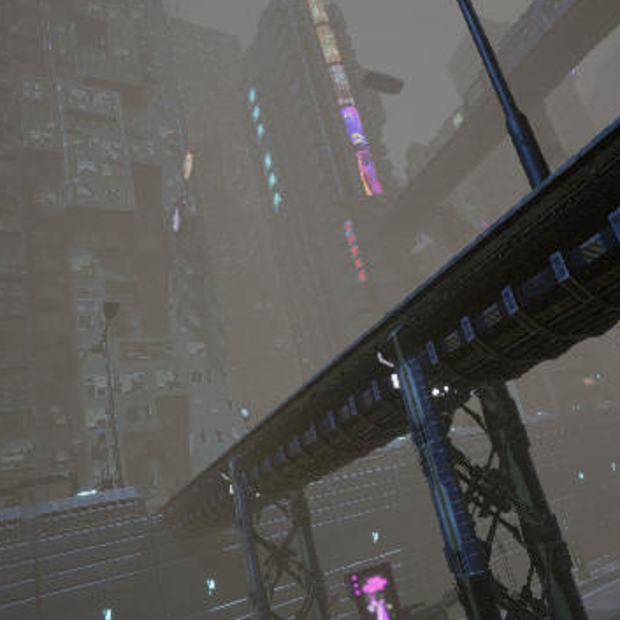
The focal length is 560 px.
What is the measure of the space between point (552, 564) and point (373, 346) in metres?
6.96

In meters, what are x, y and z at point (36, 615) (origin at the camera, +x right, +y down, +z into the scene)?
(-14.00, 16.00, 31.00)

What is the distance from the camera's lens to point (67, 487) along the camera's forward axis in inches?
1861

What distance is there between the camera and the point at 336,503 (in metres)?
40.1

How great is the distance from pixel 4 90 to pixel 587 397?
75223 mm

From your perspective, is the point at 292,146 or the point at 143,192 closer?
the point at 143,192

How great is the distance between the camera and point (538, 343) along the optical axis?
455 inches

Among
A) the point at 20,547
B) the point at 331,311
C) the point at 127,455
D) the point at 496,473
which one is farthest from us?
the point at 331,311

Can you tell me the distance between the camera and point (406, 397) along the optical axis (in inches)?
548

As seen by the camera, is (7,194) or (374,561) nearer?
(374,561)

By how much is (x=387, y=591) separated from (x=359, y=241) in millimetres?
48811

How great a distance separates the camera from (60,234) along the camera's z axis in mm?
56959

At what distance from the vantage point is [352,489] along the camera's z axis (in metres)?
41.1

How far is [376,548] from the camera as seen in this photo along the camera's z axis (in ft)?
131

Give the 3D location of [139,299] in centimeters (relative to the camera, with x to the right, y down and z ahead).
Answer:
(-1733, -96, 6210)

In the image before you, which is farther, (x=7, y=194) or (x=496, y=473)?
(x=7, y=194)

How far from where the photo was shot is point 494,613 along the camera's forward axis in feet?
37.3

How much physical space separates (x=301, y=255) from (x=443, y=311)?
65728mm

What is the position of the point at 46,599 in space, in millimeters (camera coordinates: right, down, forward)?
(-13606, 15349, 31301)

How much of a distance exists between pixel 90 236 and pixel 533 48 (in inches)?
1750

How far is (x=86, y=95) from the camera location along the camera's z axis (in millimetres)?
61955

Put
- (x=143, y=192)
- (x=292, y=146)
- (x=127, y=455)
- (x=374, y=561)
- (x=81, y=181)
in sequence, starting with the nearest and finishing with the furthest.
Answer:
(x=374, y=561)
(x=127, y=455)
(x=81, y=181)
(x=143, y=192)
(x=292, y=146)

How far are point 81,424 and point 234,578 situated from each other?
2143cm
